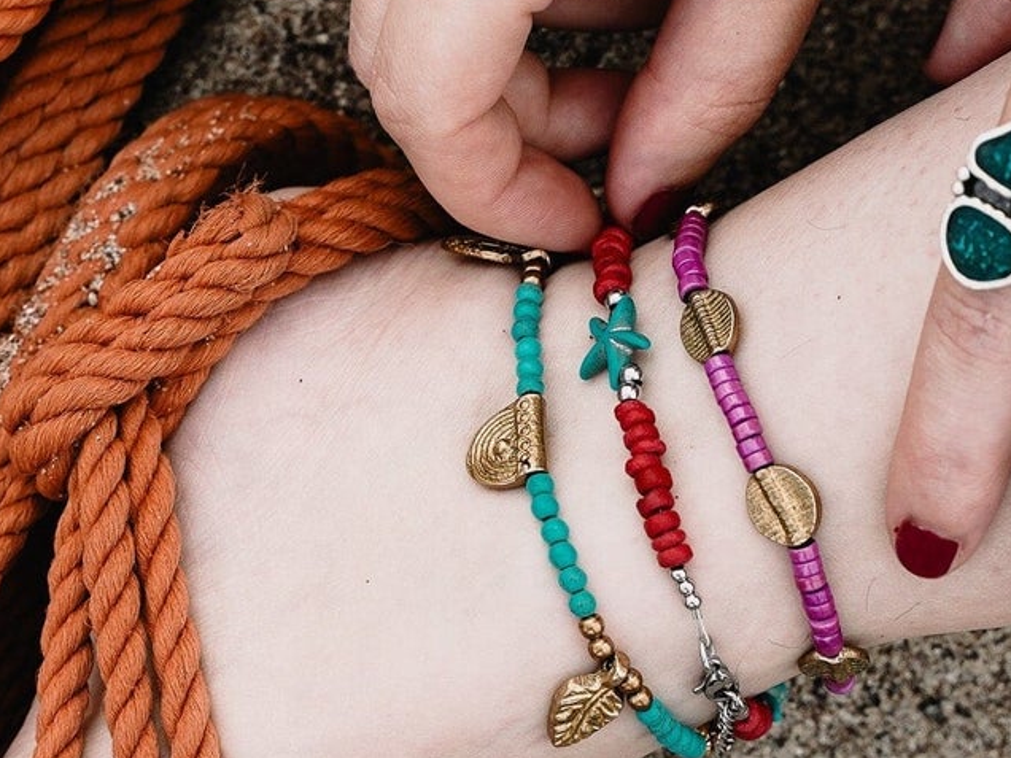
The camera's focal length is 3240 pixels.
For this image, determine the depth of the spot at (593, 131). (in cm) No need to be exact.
49 centimetres.

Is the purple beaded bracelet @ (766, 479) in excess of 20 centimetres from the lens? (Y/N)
Y

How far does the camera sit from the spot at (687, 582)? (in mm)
453 millimetres from the camera.

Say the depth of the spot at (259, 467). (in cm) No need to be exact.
About 48 centimetres.

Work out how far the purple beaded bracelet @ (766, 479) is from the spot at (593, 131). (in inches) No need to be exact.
Straight line: 3 inches.

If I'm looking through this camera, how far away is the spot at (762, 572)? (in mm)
I'd estimate 455 millimetres.

